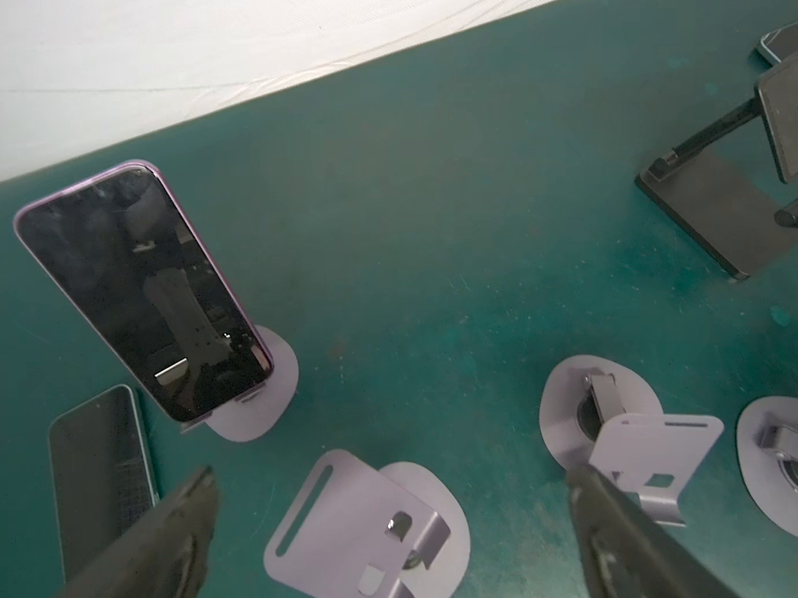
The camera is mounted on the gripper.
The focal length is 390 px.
Q1. Suppose a camera move to centre the lilac phone stand at [241, 421] is too large. Which side of centre will the lilac phone stand at [241, 421] end up on, left or right? Answer in JSON.
A1. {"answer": "right"}

Q2. If every pixel's x were replaced by width minus x, which side would the lilac phone stand at [241, 421] land on, left or right? Answer in JSON.
A2. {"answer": "right"}

Q3. Suppose the image is cut in two down the middle and only the left piece is saved. Is the purple-cased phone at [133, 165] in the saved piece? Answer in JSON.
A3. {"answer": "yes"}

